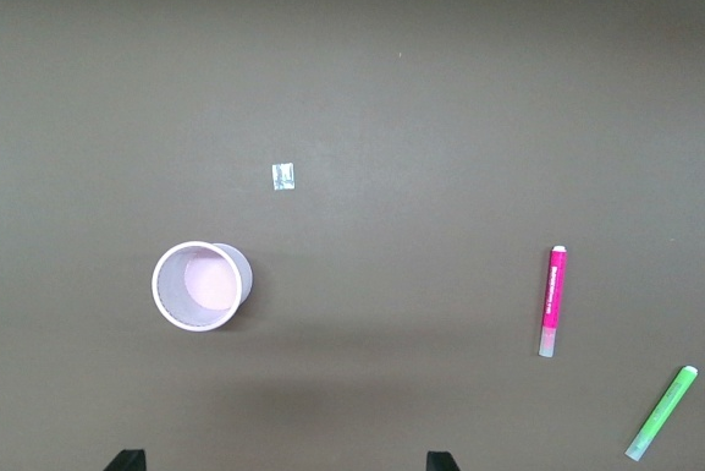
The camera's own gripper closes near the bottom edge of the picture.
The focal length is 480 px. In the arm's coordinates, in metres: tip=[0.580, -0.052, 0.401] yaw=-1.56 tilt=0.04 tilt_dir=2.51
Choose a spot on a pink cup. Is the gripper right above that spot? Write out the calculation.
Pink cup: at (202, 286)
Going straight down, the gripper lands at: (317, 294)
Gap right in the picture ≈ -0.132 m
Gap up in the picture ≈ 0.014 m
Picture right, in the arm's axes = (cos(yaw), sin(yaw)) = (cos(-1.56), sin(-1.56)) = (0.011, -1.000)
Picture up, in the arm's axes = (-sin(yaw), cos(yaw)) = (1.000, 0.011)
Move = gap right × picture right + gap up × picture up = -0.132 × (0.011, -1.000) + 0.014 × (1.000, 0.011) = (0.013, 0.132) m
Goal = tip + move = (0.580, -0.052) + (0.013, 0.132) = (0.593, 0.080) m
Distance to move = √(0.013² + 0.132²) = 0.133 m
Lined up (within 0.02 m)? 0.133 ≥ 0.02, so no
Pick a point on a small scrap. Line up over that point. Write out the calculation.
Small scrap: at (281, 175)
Going straight down, the gripper lands at: (317, 294)
Gap right in the picture ≈ -0.037 m
Gap up in the picture ≈ 0.139 m
Picture right, in the arm's axes = (cos(yaw), sin(yaw)) = (cos(-1.56), sin(-1.56)) = (0.011, -1.000)
Picture up, in the arm's axes = (-sin(yaw), cos(yaw)) = (1.000, 0.011)
Move = gap right × picture right + gap up × picture up = -0.037 × (0.011, -1.000) + 0.139 × (1.000, 0.011) = (0.139, 0.039) m
Goal = tip + move = (0.580, -0.052) + (0.139, 0.039) = (0.719, -0.013) m
Distance to move = √(0.139² + 0.039²) = 0.144 m
Lined up already (within 0.02 m)? 0.144 ≥ 0.02, so no
